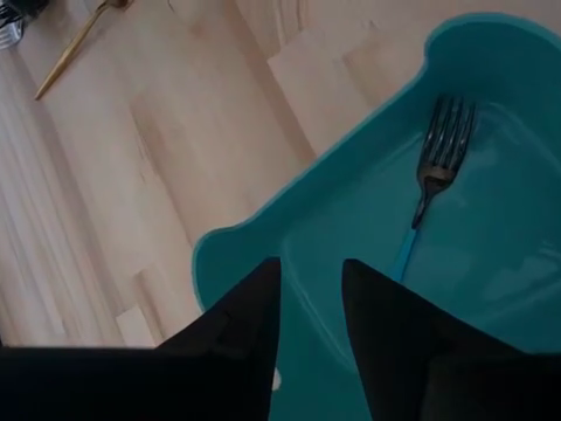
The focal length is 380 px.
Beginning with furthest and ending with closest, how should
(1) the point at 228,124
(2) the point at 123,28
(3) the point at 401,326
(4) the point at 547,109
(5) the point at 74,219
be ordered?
(5) the point at 74,219 → (2) the point at 123,28 → (1) the point at 228,124 → (4) the point at 547,109 → (3) the point at 401,326

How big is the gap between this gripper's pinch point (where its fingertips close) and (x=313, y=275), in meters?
0.162

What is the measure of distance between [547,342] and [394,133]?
0.141 metres

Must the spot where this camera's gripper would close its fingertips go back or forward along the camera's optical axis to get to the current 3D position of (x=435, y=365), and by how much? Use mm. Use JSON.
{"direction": "back", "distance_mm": 53}

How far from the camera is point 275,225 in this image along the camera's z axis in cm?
25.2

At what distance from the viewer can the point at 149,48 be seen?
1.097 feet

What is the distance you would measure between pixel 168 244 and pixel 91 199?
4.53 inches

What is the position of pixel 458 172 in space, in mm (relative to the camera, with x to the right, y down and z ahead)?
(103, -22, 218)

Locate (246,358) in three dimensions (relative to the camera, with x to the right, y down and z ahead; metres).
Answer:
(-0.005, 0.022, 0.055)

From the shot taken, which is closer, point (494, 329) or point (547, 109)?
point (547, 109)

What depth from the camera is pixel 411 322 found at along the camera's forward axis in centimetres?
6.8

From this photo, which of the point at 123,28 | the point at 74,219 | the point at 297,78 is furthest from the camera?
the point at 74,219

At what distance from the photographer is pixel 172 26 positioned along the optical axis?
1.047 feet

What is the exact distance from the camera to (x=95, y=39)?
1.209 feet

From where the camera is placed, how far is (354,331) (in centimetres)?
9.2

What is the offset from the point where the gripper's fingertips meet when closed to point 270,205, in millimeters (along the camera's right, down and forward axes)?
(-17, -23, 117)

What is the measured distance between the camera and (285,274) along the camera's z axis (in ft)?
0.913

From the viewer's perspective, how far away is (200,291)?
0.220m

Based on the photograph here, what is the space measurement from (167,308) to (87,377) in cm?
33.5

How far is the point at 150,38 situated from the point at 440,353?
35.4 centimetres

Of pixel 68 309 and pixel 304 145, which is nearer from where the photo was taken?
pixel 304 145

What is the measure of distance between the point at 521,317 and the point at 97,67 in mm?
405

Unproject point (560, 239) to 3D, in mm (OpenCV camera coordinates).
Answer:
(147, 15, 195)

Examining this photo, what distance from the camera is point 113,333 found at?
0.391m

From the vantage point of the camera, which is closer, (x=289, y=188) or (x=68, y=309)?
(x=289, y=188)

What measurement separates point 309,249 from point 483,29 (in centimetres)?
16.8

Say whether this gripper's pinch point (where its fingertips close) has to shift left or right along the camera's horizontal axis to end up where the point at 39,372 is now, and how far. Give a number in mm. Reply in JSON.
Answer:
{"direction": "left", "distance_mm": 33}
